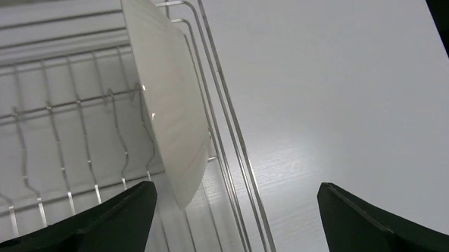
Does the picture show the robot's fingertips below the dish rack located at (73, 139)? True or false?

True.

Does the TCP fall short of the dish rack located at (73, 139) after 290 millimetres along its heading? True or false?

false

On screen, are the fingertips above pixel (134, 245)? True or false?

True.

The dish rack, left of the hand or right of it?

Left.

